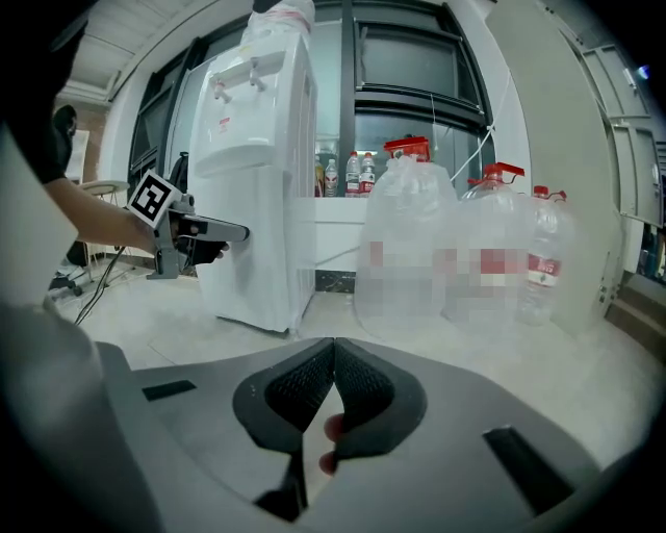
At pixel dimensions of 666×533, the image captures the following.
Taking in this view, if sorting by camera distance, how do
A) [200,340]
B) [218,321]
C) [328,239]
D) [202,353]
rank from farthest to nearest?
[328,239]
[218,321]
[200,340]
[202,353]

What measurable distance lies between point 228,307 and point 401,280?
465 millimetres

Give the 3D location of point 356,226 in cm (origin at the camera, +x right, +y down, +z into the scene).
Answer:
(7.8, -12.9, 57.2)

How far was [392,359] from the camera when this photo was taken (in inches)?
2.58

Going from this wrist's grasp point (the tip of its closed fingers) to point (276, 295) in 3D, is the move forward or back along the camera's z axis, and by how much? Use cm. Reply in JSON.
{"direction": "forward", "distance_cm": 24.8}

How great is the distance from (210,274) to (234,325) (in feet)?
0.54

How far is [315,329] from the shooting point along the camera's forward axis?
0.42m

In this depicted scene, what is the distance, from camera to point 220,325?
394mm

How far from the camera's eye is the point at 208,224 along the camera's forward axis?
19.5 cm

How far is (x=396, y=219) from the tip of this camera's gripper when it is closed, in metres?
0.30

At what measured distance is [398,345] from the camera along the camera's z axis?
0.37 metres

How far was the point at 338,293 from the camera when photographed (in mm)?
634

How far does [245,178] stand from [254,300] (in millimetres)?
287

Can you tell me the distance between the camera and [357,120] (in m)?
0.77

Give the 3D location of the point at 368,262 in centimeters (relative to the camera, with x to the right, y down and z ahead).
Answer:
(9.1, 0.5, 41.9)

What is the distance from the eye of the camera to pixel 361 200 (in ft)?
1.80

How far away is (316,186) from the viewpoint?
0.60 meters

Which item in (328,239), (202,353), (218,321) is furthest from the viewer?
(328,239)

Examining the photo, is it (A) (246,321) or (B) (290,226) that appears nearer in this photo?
(B) (290,226)

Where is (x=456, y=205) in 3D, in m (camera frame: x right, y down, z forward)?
(0.285, -0.131, 0.307)

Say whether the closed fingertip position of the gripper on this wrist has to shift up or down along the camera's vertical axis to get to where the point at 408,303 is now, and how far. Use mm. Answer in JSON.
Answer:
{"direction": "down", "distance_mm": 54}

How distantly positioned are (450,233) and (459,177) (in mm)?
998

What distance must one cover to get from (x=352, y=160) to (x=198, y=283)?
0.95 meters

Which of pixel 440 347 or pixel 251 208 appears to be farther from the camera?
pixel 440 347

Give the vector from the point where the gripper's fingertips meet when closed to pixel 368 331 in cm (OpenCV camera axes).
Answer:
(10.2, 14.6, 31.2)

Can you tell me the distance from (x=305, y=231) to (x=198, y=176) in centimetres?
32.7

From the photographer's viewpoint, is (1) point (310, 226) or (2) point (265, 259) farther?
(1) point (310, 226)
